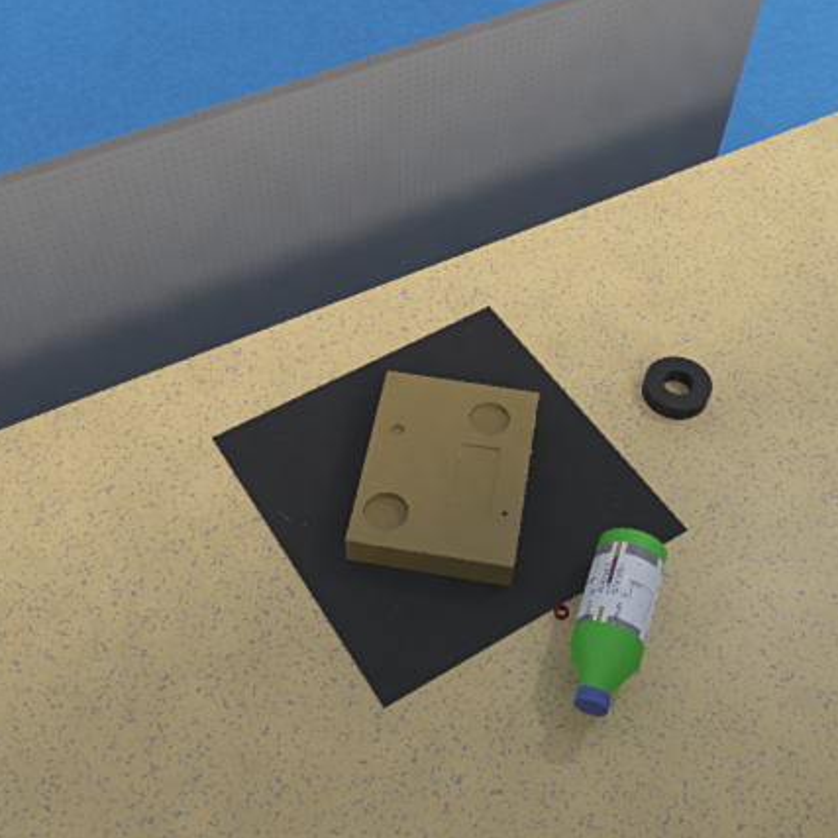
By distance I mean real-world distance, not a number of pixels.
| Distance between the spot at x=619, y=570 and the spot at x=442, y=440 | 22.2 cm |
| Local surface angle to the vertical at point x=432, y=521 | 90° |
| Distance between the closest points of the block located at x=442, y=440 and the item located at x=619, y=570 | 6.7 cm |
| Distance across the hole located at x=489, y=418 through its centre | 4.1 cm |
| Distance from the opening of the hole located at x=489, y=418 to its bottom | 0.8 cm |
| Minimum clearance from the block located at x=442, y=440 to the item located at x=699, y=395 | 11.8 cm |
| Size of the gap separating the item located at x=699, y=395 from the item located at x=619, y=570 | 18.6 cm |
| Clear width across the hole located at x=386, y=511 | 4.3 cm |
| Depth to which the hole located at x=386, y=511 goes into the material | 1.0 cm |
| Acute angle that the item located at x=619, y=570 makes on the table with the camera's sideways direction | 71° |
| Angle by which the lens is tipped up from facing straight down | 36° |
